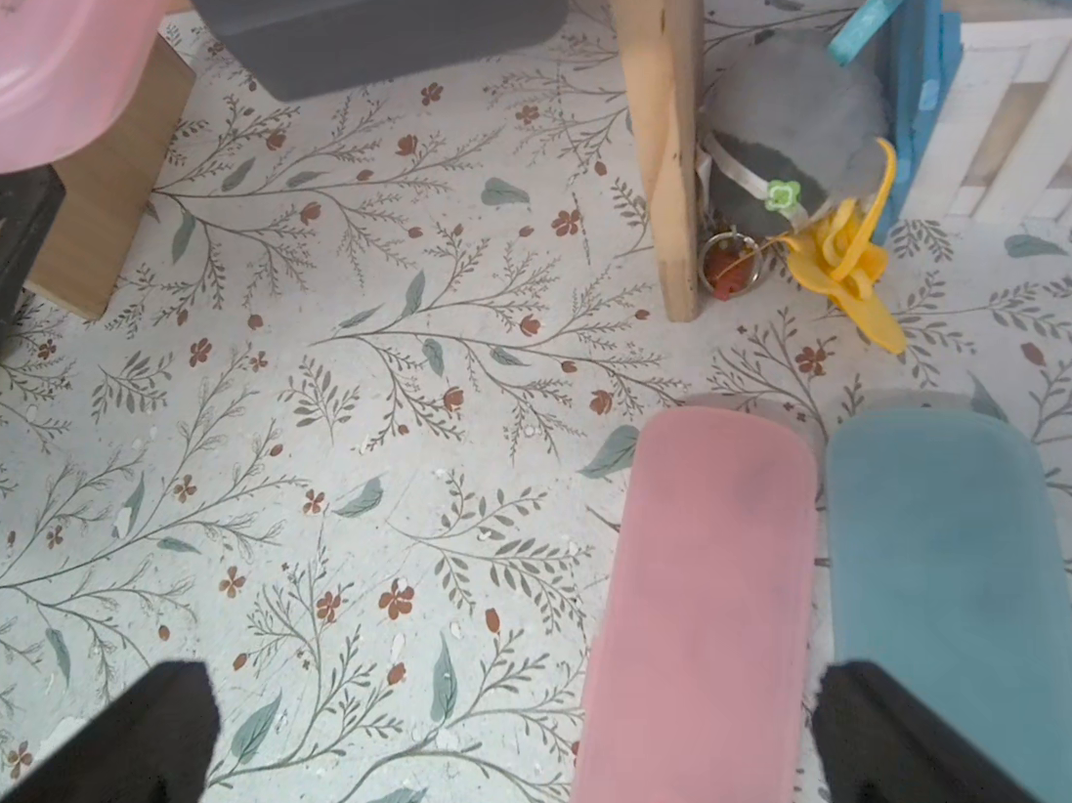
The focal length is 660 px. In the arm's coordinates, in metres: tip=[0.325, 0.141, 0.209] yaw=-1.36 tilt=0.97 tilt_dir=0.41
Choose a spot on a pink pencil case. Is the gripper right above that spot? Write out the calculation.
Pink pencil case: at (11, 45)
Going straight down, the gripper lands at: (651, 701)
Offset right in the image ≈ -0.104 m
Offset up in the image ≈ 0.116 m
Image right, in the arm's axes = (cos(yaw), sin(yaw)) = (cos(-1.36), sin(-1.36)) = (0.209, -0.978)
Image up, in the arm's axes = (-sin(yaw), cos(yaw)) = (0.978, 0.209)
Move = offset right * image right + offset up * image up = -0.104 * (0.209, -0.978) + 0.116 * (0.978, 0.209) = (0.092, 0.126) m
New position = tip + move = (0.325, 0.141) + (0.092, 0.126) = (0.417, 0.267) m
Length of the move = sqrt(0.092^2 + 0.126^2) = 0.156 m
Lined up (within 0.02 m)? 0.156 >= 0.02, so no
